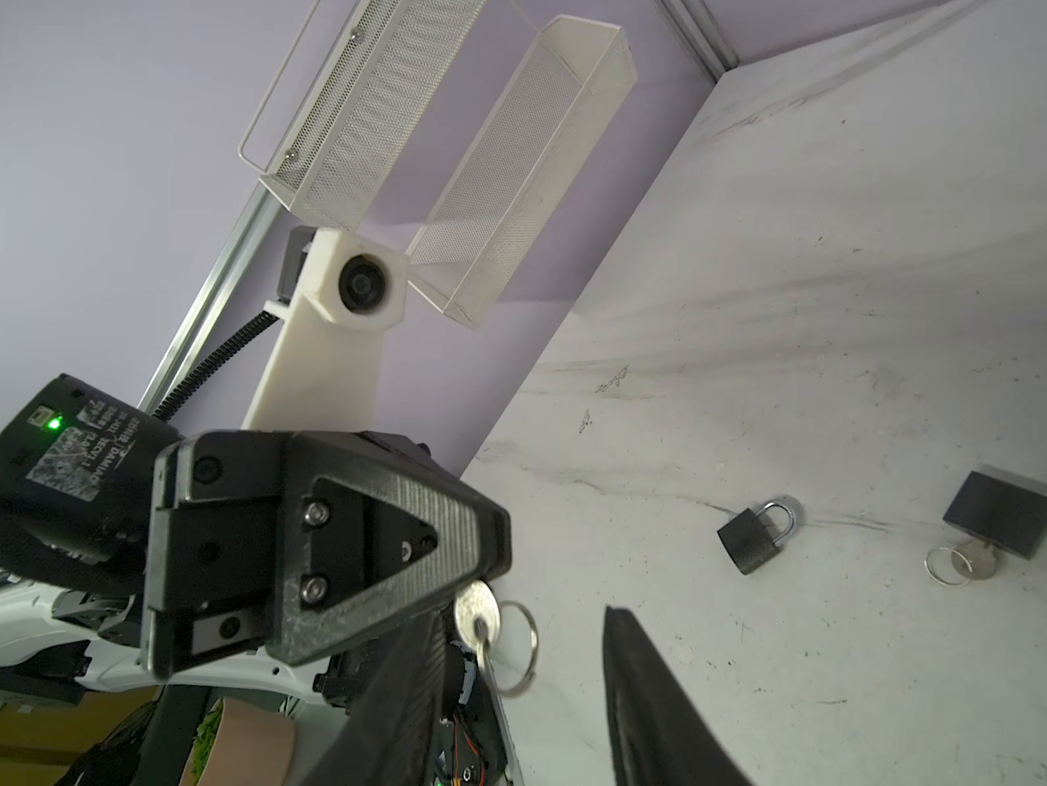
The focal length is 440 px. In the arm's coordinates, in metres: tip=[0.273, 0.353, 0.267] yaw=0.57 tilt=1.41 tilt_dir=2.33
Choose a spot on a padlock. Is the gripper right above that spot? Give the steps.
Padlock: pixel (749, 542)
Spot straight below the gripper: (915, 781)
Gap right in the image ~ -0.024 m
Gap up in the image ~ 0.118 m
Image right, in the arm's axes = (cos(yaw), sin(yaw)) = (cos(0.57), sin(0.57)) = (0.842, 0.540)
Image up, in the arm's axes = (-sin(yaw), cos(yaw)) = (-0.540, 0.842)
Move = gap right * image right + gap up * image up = -0.024 * (0.842, 0.540) + 0.118 * (-0.540, 0.842) = (-0.084, 0.086) m
New position = tip + move = (0.273, 0.353) + (-0.084, 0.086) = (0.189, 0.439) m
Distance to move = sqrt((-0.084)**2 + 0.086**2) = 0.120 m
Lined up (within 0.02 m)? 0.120 >= 0.02, so no
